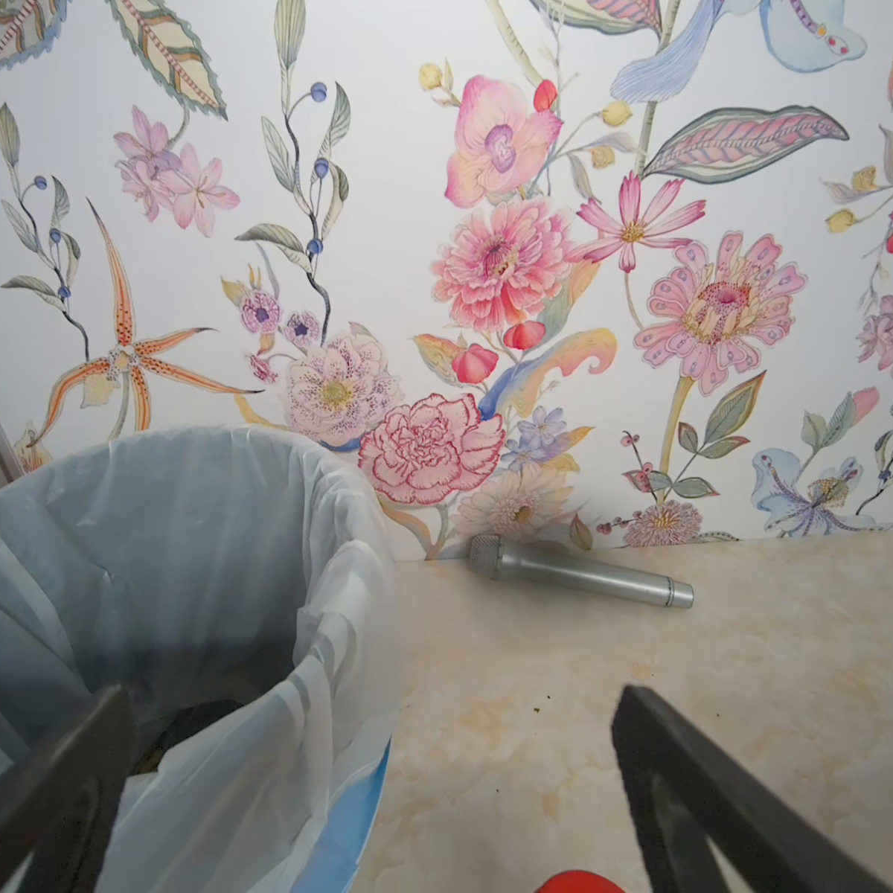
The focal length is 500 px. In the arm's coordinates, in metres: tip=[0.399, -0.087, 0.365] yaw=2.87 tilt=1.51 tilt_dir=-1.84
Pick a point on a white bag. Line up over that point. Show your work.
White bag: pixel (16, 586)
Spot straight below the gripper: below the image
Error right in the image ~ -0.221 m
Error up in the image ~ 0.161 m
Image right, in the arm's axes = (cos(yaw), sin(yaw)) = (cos(2.87), sin(2.87)) = (-0.963, 0.268)
Image up, in the arm's axes = (-sin(yaw), cos(yaw)) = (-0.268, -0.963)
Move = error right * image right + error up * image up = -0.221 * (-0.963, 0.268) + 0.161 * (-0.268, -0.963) = (0.170, -0.214) m
Target = tip + move = (0.399, -0.087) + (0.170, -0.214) = (0.569, -0.301) m
Distance to move = sqrt(0.170**2 + (-0.214)**2) = 0.273 m
Already lined up (within 0.02 m)? 0.273 >= 0.02, so no
